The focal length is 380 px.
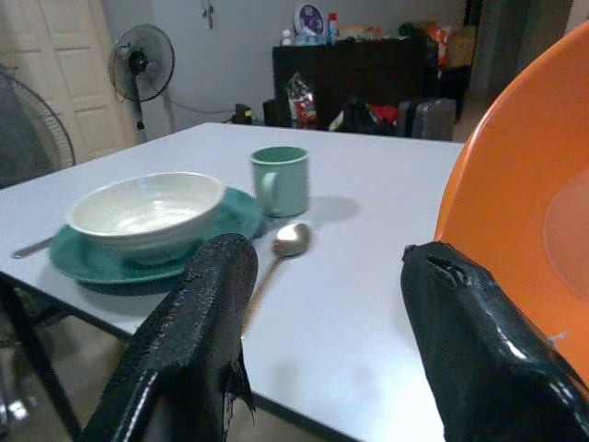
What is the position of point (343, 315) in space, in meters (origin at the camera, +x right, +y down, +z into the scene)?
(0.043, 0.087, 0.350)

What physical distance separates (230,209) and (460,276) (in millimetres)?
444

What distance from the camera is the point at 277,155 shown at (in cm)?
54.0

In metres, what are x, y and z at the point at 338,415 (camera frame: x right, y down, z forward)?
(0.029, 0.136, 0.263)

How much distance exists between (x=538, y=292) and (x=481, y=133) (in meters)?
0.081

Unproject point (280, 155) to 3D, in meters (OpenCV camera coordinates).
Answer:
(-0.024, -0.096, 0.541)

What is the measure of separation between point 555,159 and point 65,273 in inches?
15.93

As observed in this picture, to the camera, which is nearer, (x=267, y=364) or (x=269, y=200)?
(x=267, y=364)

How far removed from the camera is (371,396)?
0.275m

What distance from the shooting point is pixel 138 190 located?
0.459 metres

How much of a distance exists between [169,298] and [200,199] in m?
0.396

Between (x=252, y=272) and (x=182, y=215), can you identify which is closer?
(x=252, y=272)

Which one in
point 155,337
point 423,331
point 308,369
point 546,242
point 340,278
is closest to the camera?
point 155,337

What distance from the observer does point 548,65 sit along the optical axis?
0.159 meters

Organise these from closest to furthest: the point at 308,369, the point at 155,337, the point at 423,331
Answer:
the point at 155,337
the point at 423,331
the point at 308,369

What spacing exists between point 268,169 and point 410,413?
1.036 ft

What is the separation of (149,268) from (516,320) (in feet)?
1.306

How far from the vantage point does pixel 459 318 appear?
0.069 m

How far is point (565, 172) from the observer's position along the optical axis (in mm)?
181

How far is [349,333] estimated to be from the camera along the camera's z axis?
32.9cm

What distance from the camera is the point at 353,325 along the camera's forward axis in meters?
0.338

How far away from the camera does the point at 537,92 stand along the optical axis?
0.163 m
